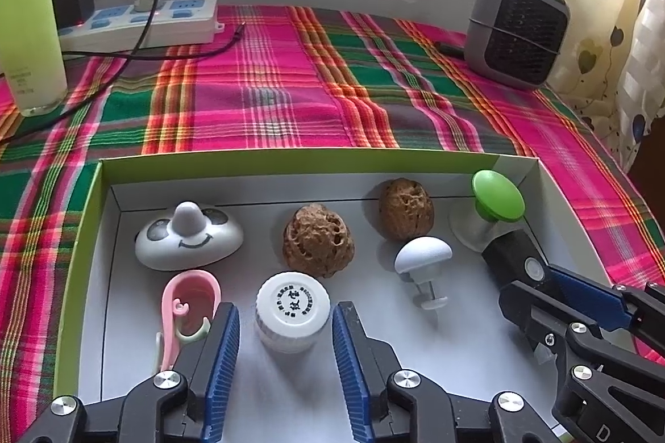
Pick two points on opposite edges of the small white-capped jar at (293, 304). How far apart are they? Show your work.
Real size ≈ 3.0 cm
Opposite edges: (293, 271), (293, 354)
Size in the image = 354 - 271 = 83 px
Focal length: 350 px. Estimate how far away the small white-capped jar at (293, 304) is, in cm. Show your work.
Depth = focal length * real size / size in the image = 350 * 3.0 / 83 = 12.7 cm
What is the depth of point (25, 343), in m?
0.116
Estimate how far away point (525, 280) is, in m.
0.133
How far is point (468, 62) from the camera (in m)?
0.316
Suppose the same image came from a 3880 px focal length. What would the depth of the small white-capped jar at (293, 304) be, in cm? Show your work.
Depth = focal length * real size / size in the image = 3880 * 3.0 / 83 = 140.2 cm
